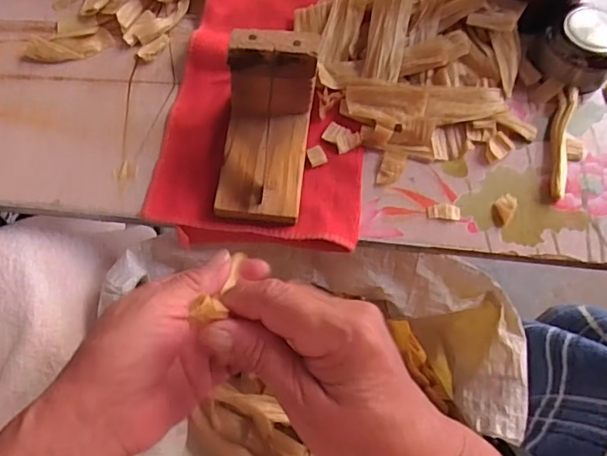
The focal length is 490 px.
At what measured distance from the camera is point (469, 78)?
412 millimetres

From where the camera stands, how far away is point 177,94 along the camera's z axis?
404 millimetres

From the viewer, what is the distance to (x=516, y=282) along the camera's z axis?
86.2cm

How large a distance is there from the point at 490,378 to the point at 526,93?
8.96 inches

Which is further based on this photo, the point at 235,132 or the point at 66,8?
the point at 66,8

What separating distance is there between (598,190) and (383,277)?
0.166 m

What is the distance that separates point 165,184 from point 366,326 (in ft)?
0.705

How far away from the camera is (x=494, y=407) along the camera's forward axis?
1.264 ft

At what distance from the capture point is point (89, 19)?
0.426 metres

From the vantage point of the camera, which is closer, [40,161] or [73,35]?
[40,161]

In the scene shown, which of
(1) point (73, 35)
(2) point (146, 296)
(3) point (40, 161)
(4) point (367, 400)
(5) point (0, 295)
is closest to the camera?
(4) point (367, 400)

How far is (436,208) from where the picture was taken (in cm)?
37.6

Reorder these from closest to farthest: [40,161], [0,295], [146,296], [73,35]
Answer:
[146,296] < [0,295] < [40,161] < [73,35]

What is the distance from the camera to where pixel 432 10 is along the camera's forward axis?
1.364 ft

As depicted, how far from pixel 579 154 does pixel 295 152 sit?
0.212 metres

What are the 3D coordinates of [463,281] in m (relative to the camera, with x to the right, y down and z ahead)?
(0.131, 0.045, 0.429)

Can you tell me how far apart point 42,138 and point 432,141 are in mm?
310

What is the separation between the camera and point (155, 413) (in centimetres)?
24.4

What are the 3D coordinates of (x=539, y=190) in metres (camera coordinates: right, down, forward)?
(0.171, -0.027, 0.388)

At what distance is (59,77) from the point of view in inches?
16.02

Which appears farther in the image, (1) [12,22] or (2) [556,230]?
(1) [12,22]

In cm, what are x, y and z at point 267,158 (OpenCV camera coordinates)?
(-2.8, -5.1, 36.5)

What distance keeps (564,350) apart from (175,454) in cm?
32.0
